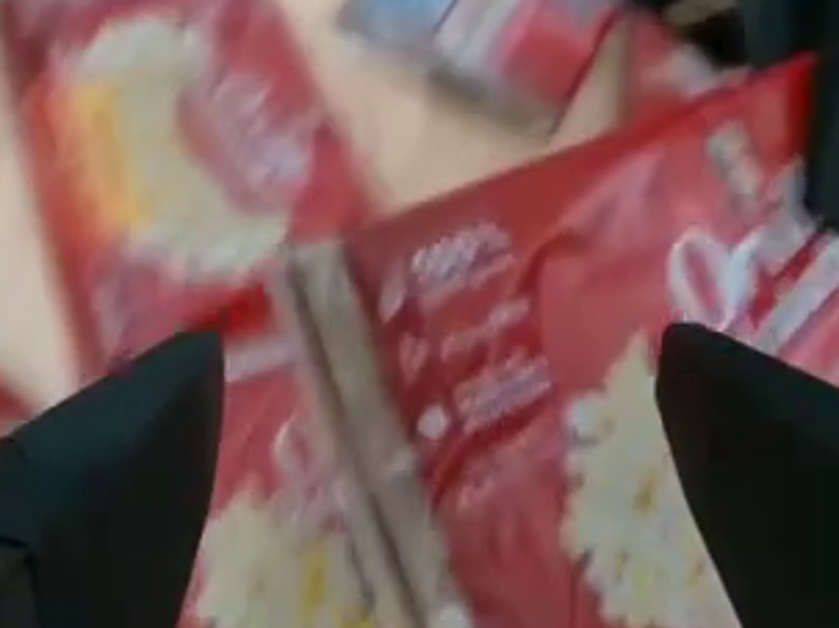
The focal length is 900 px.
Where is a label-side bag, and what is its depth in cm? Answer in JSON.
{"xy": [189, 156], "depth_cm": 30.6}
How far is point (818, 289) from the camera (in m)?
0.166
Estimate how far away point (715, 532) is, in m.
0.092
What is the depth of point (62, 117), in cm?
30.3
